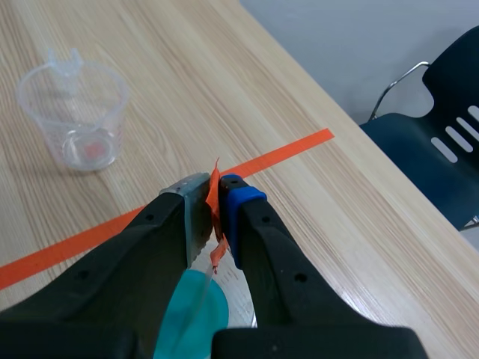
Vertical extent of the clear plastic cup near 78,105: 3.3 in
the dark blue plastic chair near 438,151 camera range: 39.3 in
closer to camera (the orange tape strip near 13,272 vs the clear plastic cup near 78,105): the orange tape strip
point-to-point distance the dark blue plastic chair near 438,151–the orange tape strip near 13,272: 45.6 in
